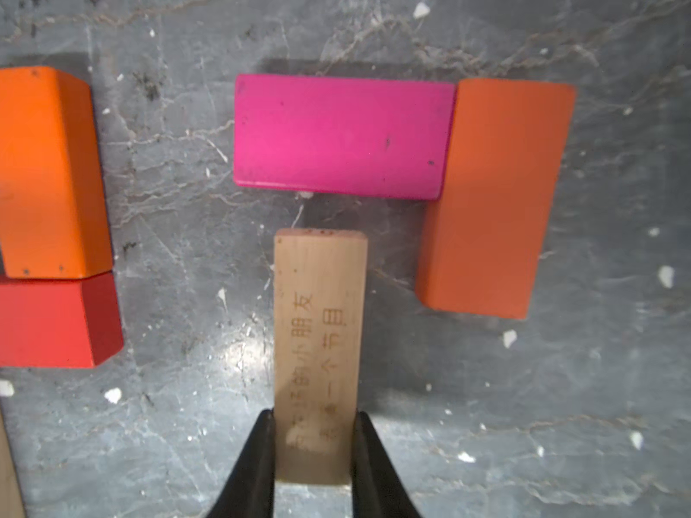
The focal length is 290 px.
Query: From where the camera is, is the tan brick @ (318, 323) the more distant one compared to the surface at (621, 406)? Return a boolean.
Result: False
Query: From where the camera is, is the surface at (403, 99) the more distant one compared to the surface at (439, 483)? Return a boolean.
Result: False
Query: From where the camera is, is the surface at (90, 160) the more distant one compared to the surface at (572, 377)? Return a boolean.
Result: False
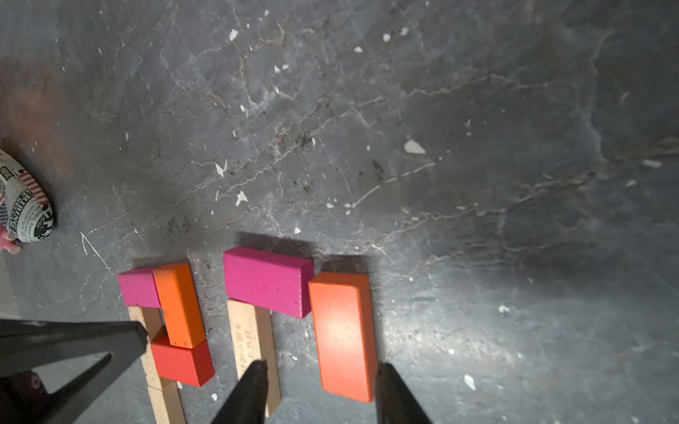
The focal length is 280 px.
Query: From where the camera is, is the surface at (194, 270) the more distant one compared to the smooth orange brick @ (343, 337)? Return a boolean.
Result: True
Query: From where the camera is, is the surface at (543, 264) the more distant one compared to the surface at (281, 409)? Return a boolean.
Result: False
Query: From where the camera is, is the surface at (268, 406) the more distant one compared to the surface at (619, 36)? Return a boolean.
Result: True
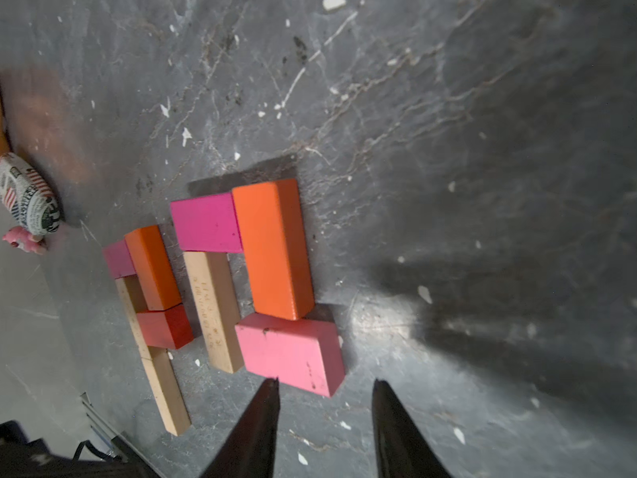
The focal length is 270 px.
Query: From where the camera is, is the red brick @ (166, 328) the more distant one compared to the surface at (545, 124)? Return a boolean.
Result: True
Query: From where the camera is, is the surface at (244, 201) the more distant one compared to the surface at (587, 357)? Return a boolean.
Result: True
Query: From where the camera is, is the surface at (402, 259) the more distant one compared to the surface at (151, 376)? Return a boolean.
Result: False
